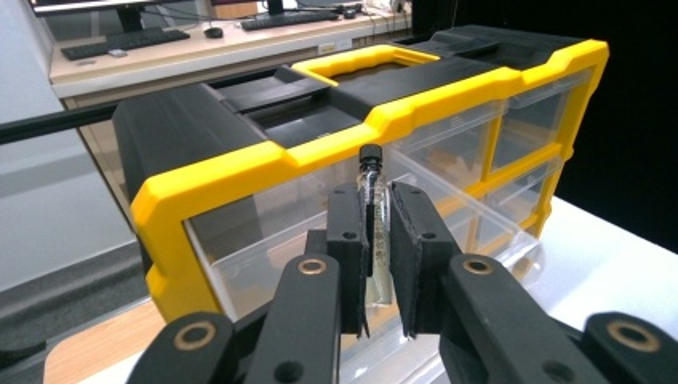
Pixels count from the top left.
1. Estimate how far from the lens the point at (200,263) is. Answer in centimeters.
16.8 cm
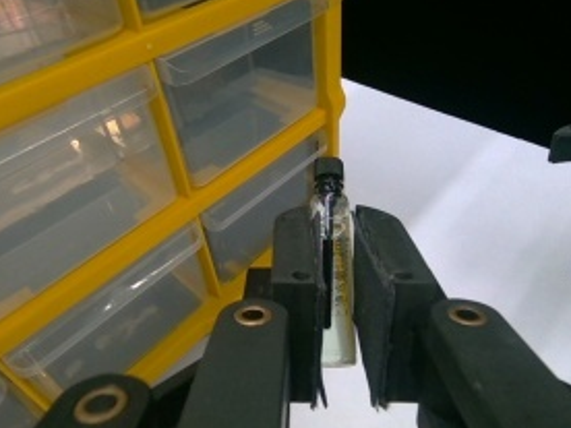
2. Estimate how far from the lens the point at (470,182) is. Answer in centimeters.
42.5 cm
